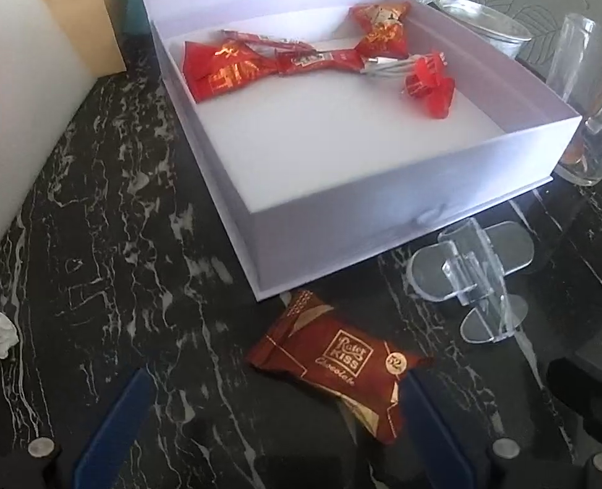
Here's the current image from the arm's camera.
Q1. Tell me if the point at (471, 348) is beyond 7 centimetres from the camera.
A: Yes
B: No
A1. A

Q2. Tell me if the point at (130, 87) is beyond 50 centimetres from the camera.
A: Yes
B: No
A2. B

Q3. Tell me if the point at (263, 218) is beyond 30 centimetres from the camera.
A: Yes
B: No
A3. B

